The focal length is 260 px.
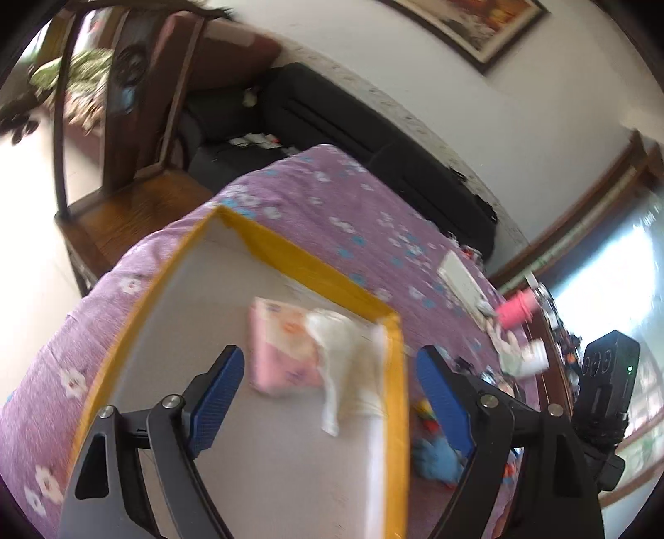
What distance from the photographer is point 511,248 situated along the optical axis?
1702mm

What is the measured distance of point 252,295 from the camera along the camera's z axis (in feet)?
0.728

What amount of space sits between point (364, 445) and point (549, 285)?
1.807 metres

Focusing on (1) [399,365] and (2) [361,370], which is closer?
(2) [361,370]

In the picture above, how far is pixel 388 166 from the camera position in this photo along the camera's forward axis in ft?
4.426

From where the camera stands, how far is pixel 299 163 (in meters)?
0.445

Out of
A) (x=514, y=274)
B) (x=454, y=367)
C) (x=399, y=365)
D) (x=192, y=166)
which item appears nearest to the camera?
(x=399, y=365)

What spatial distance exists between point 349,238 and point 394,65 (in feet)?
4.987

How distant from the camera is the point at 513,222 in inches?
61.88

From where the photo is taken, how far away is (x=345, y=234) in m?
0.403

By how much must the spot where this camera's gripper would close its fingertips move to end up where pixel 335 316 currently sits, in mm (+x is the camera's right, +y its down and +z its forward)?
(5, -1, 99)

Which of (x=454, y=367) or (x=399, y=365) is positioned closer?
(x=399, y=365)

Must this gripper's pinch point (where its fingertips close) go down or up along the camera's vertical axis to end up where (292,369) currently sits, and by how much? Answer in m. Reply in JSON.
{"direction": "down", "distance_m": 0.034}

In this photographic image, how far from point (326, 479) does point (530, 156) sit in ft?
6.678

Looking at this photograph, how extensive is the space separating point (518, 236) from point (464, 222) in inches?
25.48

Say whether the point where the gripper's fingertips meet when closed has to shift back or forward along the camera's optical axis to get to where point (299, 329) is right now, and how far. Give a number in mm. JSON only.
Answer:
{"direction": "forward", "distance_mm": 77}

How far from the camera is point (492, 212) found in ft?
4.945

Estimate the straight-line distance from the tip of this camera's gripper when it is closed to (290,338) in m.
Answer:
0.075

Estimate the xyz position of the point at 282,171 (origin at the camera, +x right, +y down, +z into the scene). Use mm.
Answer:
(-80, -180, 394)

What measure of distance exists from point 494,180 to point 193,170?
1847 millimetres

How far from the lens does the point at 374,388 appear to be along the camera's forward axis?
22.2cm

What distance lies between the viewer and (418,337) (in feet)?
1.165

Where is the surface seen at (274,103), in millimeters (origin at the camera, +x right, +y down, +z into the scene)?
(-321, -1010, 1187)

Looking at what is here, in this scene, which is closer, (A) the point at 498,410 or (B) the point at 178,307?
(A) the point at 498,410

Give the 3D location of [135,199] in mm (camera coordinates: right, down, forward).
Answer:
(-499, -204, 489)

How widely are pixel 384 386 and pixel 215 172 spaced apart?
40.96 inches

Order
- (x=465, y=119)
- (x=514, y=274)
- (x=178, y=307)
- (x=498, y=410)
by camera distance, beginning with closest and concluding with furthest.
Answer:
(x=498, y=410) → (x=178, y=307) → (x=465, y=119) → (x=514, y=274)
